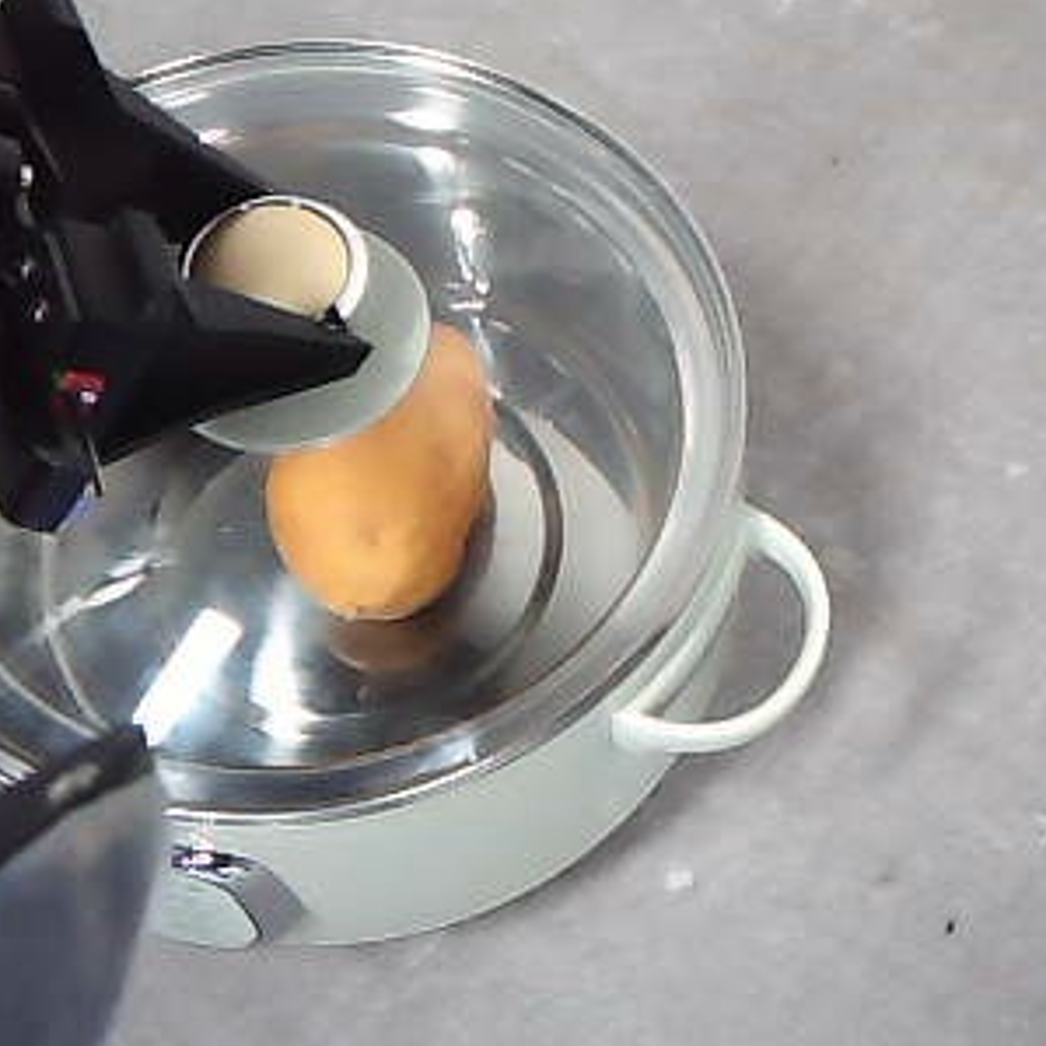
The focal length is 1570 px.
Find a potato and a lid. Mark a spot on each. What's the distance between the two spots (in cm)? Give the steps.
Potato: at (369, 512), depth: about 44.9 cm
Lid: at (159, 610), depth: about 49.8 cm
Offset across the image: about 8.2 cm
Depth offset = 49.8 - 44.9 = 4.9 cm
Distance = sqrt(offset across the image^2 + depth offset^2) = sqrt(8.2^2 + 4.9^2) = 9.6 cm
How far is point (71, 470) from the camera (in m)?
0.349
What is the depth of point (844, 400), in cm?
58.8
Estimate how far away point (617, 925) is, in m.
0.494
